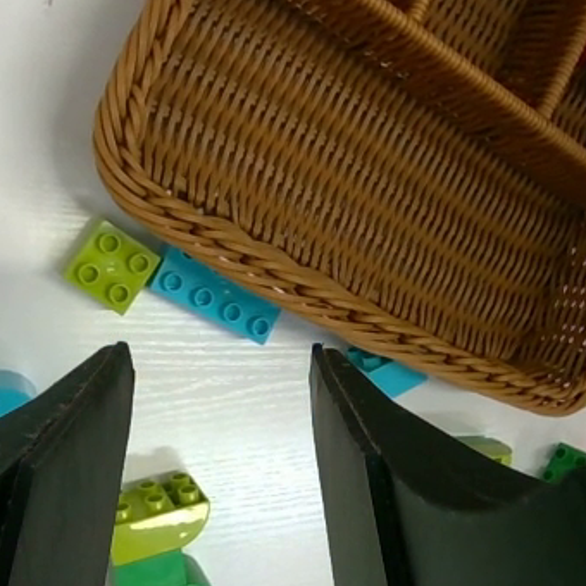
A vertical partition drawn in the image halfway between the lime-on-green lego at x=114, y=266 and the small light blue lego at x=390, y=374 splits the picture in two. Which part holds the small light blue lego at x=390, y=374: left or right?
right
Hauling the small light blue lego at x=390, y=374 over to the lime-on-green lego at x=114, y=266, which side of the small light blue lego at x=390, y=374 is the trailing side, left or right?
right
